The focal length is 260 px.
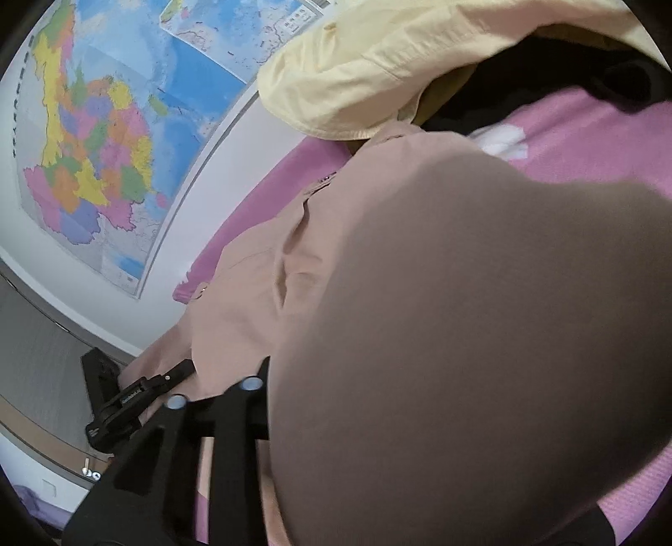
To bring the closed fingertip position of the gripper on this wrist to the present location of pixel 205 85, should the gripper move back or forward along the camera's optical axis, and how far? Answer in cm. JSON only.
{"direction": "forward", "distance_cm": 9.8}

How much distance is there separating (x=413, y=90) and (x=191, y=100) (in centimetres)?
28.3

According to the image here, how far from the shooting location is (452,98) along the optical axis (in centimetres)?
14.5

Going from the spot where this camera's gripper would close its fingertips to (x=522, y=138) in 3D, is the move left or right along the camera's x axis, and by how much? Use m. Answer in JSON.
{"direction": "right", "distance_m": 0.119}

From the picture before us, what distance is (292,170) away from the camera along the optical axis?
30.9cm

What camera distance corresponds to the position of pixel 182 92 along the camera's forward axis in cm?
22.8

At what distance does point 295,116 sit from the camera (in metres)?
0.161

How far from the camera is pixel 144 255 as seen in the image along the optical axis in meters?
0.475

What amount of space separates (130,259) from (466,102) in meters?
0.694

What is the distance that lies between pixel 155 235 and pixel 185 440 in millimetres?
503

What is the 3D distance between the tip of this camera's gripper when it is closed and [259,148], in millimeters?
293

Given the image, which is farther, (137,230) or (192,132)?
(137,230)

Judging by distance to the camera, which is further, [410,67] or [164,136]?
[164,136]

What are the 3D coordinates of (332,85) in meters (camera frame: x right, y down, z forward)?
(-0.002, -0.124, 0.135)

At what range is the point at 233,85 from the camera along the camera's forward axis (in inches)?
9.29

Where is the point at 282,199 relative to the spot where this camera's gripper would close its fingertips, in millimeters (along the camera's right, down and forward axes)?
(-72, -141, 208)

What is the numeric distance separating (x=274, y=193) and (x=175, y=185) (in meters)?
0.176

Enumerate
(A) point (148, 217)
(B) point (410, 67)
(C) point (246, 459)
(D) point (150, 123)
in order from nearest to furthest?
(C) point (246, 459) → (B) point (410, 67) → (D) point (150, 123) → (A) point (148, 217)

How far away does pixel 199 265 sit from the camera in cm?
47.9

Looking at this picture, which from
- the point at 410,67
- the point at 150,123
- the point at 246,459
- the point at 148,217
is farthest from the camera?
the point at 148,217

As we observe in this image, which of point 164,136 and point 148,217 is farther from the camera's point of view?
point 148,217

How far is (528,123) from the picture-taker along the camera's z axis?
113mm

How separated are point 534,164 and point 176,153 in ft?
1.356

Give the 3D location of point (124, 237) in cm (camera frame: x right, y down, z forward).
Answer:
(-46.6, -8.5, 42.9)

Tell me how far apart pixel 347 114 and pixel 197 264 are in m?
0.448

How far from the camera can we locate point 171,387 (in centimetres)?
20.2

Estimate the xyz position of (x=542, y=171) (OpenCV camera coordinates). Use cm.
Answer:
(11.6, -5.9, 10.1)
